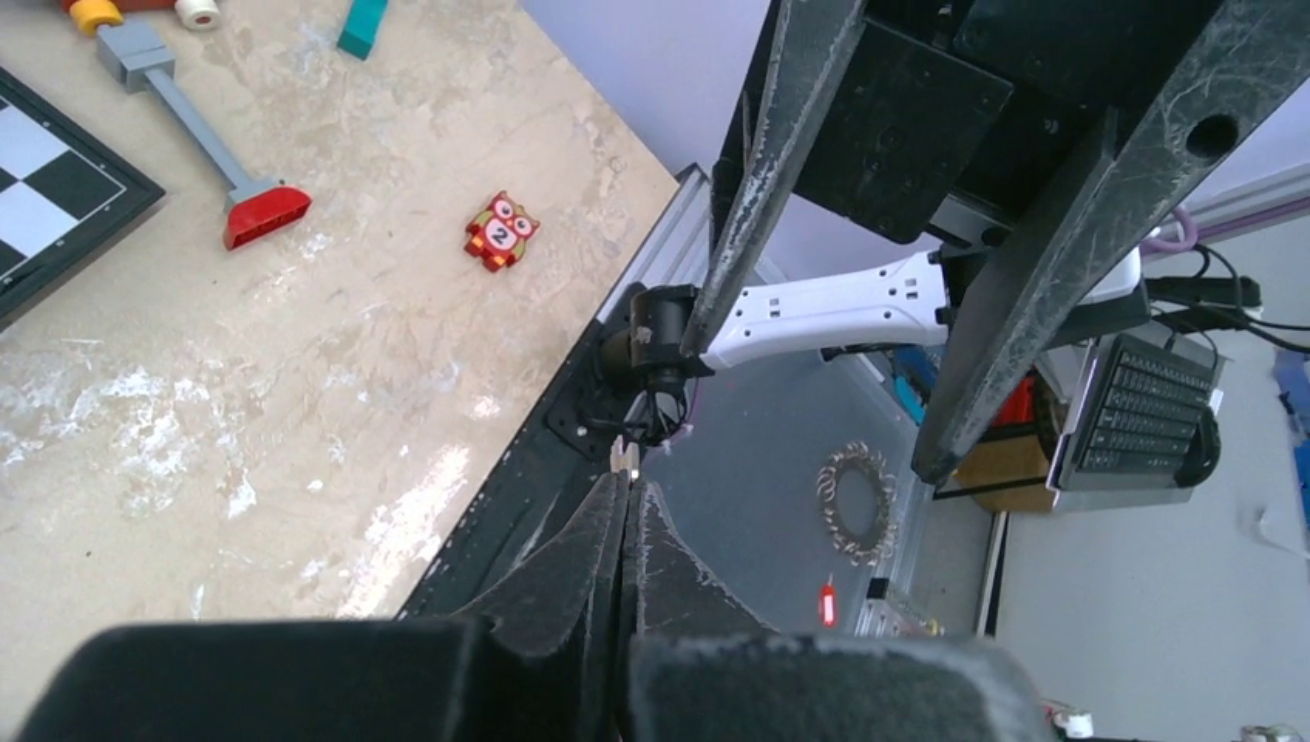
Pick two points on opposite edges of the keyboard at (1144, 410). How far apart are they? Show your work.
Physical span ≈ 12.9 cm
Edges: (1119, 472), (1169, 352)
Apparent span = √((1169 − 1119)² + (472 − 352)²) = 130 px
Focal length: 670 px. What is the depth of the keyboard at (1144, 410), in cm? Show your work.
Distance from the camera = focal length × physical span ÷ apparent span = 670 × 12.9 ÷ 130 = 66.5 cm
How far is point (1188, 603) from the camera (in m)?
2.12
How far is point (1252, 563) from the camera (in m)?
2.07
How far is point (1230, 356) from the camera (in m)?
2.54
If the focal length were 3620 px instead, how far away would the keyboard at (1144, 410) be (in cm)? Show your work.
Distance from the camera = focal length × physical span ÷ apparent span = 3620 × 12.9 ÷ 130 = 359.2 cm
